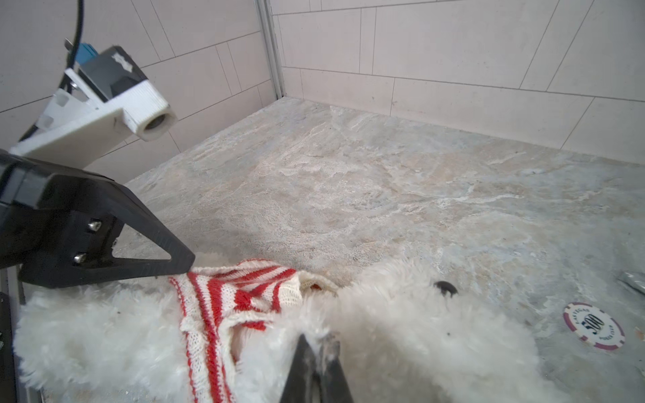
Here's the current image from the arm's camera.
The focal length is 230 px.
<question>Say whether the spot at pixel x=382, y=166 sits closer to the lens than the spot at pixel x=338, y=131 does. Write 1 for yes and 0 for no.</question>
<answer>1</answer>
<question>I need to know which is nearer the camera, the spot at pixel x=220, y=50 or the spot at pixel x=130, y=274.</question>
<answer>the spot at pixel x=130, y=274</answer>
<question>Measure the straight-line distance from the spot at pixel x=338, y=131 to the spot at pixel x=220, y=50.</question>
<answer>0.400 m</answer>
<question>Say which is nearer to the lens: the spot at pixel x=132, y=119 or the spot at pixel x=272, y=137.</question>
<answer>the spot at pixel x=132, y=119</answer>
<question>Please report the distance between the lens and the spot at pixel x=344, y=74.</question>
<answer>0.608 m</answer>
